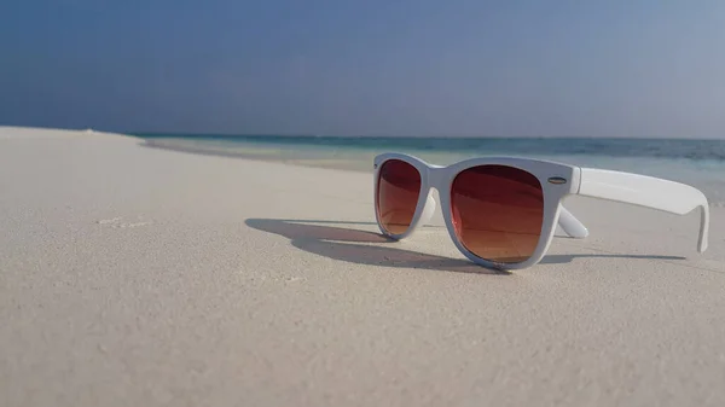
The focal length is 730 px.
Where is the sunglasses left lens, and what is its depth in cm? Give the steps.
Position in the image: (398, 195)
Opposite edges: (394, 233), (399, 160)
Span in the image = sqrt((399 - 394)**2 + (233 - 160)**2) = 73 px
Physical span ~ 4.3 cm
Depth = focal length * physical span / span in the image = 730 * 4.3 / 73 = 43.0 cm
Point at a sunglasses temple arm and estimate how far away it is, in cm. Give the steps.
Position in the image: (647, 195)
Opposite edges: (580, 175), (708, 214)
Span in the image = sqrt((708 - 580)**2 + (214 - 175)**2) = 134 px
Physical span ~ 5.9 cm
Depth = focal length * physical span / span in the image = 730 * 5.9 / 134 = 32.1 cm
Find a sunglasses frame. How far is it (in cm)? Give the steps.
Position in the image: (552, 198)
Opposite edges: (373, 193), (707, 203)
Span in the image = sqrt((707 - 373)**2 + (203 - 193)**2) = 334 px
Physical span ~ 15.0 cm
Depth = focal length * physical span / span in the image = 730 * 15.0 / 334 = 32.8 cm
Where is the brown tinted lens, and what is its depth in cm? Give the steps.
Position in the image: (498, 211)
Opposite edges: (470, 168), (527, 259)
Span in the image = sqrt((527 - 470)**2 + (259 - 168)**2) = 107 px
Physical span ~ 5.2 cm
Depth = focal length * physical span / span in the image = 730 * 5.2 / 107 = 35.5 cm
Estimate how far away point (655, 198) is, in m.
0.329
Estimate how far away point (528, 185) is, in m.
0.338
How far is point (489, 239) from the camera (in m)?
0.355
